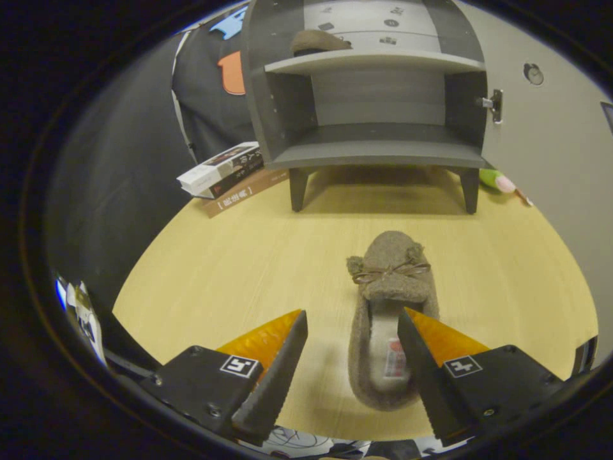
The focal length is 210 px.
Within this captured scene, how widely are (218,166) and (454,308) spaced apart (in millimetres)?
563

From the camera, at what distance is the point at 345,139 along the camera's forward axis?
1.153 feet

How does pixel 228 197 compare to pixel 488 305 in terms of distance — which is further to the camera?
pixel 228 197

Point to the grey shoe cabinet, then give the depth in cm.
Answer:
(376, 108), 42.6 cm

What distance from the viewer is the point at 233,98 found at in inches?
24.50

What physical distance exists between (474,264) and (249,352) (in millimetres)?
318

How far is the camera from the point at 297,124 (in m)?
0.40

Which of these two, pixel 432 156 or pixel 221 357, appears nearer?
pixel 221 357

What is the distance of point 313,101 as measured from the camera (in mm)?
451

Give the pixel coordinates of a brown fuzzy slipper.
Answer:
(387, 299)

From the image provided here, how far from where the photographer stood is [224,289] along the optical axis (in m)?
0.32

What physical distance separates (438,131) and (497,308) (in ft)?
1.35

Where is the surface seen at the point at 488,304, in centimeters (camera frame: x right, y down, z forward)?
(23.1, 11.2, 17.7)

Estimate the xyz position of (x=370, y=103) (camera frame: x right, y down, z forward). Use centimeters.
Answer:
(13.8, -37.0, 41.7)

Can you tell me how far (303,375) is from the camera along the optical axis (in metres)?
0.18

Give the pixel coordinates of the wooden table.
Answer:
(243,268)

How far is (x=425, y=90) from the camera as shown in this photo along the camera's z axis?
0.34 m

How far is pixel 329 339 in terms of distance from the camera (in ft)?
0.70

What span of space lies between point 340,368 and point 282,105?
47.8 cm
